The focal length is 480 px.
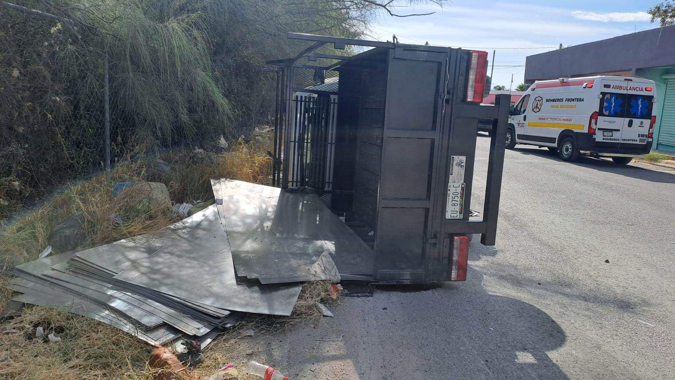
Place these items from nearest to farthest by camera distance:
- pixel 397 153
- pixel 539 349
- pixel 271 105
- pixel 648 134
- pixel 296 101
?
pixel 539 349 < pixel 397 153 < pixel 296 101 < pixel 271 105 < pixel 648 134

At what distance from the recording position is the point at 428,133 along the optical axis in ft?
14.9

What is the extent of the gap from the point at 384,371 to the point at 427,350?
1.54ft

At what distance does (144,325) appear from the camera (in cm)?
347

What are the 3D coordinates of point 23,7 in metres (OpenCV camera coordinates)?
(-3.18, -1.85, 4.90)

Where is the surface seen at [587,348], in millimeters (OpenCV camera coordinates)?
(1978, 1251, 3822)

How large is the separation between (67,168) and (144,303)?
10.9 feet

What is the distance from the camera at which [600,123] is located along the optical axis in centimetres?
1451

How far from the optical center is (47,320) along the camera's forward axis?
11.4 feet

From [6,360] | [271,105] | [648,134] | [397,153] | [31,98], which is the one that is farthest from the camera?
[648,134]

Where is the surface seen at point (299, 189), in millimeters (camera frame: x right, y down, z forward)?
(-599, -3, 7578)

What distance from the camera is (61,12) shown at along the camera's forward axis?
18.0ft

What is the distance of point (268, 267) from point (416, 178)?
1647mm

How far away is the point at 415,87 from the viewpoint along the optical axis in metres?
4.51

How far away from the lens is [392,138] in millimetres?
4535

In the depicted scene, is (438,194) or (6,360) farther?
(438,194)

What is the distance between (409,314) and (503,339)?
2.65 ft

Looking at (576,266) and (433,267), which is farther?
(576,266)

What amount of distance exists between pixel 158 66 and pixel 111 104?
2.69 feet

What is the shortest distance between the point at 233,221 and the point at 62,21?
2943 millimetres

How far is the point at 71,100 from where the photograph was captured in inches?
235

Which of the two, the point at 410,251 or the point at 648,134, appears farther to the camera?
the point at 648,134

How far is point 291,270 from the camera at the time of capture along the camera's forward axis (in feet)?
14.9
